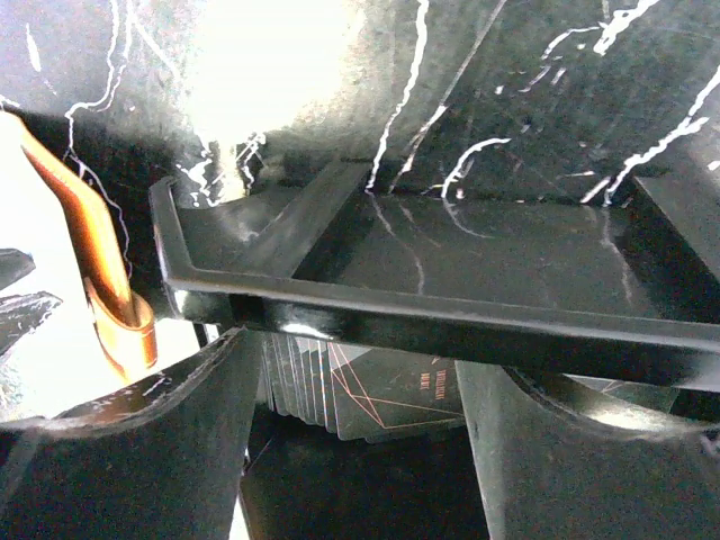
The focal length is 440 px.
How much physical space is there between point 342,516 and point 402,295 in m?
0.097

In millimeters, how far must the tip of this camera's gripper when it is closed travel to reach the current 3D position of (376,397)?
23

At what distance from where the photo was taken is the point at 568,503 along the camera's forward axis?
0.224ft

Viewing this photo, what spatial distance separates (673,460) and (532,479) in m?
0.037

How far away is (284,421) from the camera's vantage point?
168 millimetres

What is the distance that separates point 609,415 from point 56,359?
280mm

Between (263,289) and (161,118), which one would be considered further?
(161,118)

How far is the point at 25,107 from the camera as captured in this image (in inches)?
6.44

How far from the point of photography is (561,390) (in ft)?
0.280

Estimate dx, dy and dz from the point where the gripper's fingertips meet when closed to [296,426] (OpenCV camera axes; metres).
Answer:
(-0.024, 0.038, 0.017)

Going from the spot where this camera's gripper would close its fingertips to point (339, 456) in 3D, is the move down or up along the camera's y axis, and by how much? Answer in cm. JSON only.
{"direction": "down", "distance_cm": 4.6}

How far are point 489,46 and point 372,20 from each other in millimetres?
33

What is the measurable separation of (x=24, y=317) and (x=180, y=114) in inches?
4.48

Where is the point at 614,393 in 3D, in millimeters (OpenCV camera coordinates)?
(79, 37, 137)

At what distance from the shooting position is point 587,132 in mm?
124

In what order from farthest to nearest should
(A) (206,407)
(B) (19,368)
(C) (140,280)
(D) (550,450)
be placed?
(B) (19,368)
(C) (140,280)
(A) (206,407)
(D) (550,450)

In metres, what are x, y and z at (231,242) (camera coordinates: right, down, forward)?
(-0.030, -0.007, 0.099)

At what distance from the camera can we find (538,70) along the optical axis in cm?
11.9

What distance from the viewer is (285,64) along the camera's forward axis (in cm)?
13.4

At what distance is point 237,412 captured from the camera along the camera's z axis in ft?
0.384

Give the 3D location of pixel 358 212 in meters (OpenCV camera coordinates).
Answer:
(-0.002, -0.019, 0.131)

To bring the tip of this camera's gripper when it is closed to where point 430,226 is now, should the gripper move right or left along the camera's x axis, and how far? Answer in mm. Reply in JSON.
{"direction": "right", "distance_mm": 20}

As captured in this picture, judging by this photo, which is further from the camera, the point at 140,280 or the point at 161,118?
the point at 140,280

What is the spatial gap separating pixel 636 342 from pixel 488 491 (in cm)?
5.9

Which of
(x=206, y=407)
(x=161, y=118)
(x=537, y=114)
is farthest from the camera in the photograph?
(x=161, y=118)

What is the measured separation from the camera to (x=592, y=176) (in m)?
0.130

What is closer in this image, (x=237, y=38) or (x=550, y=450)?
(x=550, y=450)
